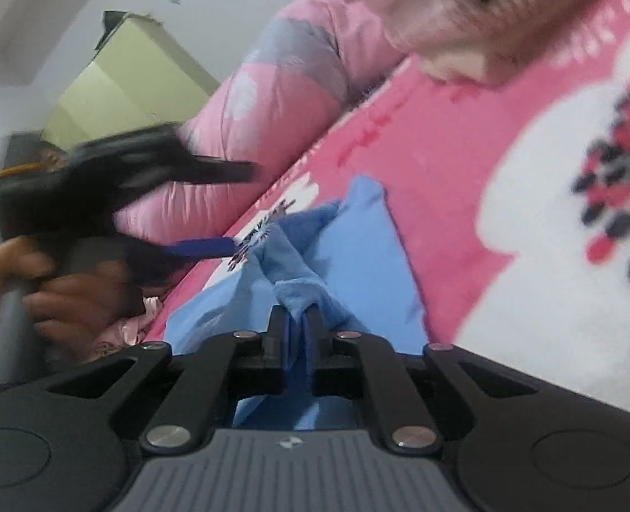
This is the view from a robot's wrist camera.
How far into the scene is point [215, 73], counting from the camera? In inches, please. Number only.
97.2
Tell me how far it is between point [508, 197] and point [131, 381]. In inches, please. Number only.
6.4
depth of point [536, 382]
In inches, please. Number only.
2.8
